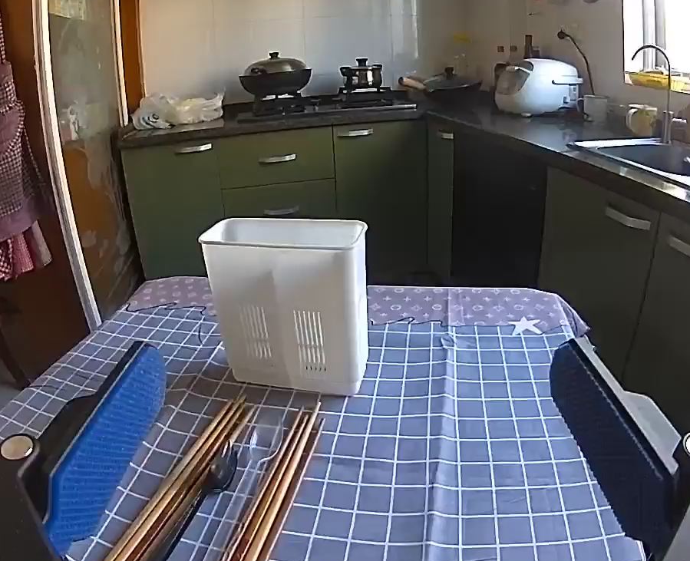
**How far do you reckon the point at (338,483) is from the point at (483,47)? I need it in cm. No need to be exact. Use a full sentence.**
The actual distance between the point at (338,483) and the point at (483,47) is close to 227 centimetres.

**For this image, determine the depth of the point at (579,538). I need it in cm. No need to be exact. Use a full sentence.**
The point at (579,538) has a depth from the camera of 27 centimetres.

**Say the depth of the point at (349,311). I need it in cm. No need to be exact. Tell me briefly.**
The depth of the point at (349,311) is 40 centimetres.

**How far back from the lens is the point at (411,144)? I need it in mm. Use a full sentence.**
The camera sees the point at (411,144) at a depth of 1900 millimetres.

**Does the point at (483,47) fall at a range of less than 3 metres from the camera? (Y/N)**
Y

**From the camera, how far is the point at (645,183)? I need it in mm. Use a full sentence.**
Relative to the camera, the point at (645,183) sits at a depth of 739 millimetres.

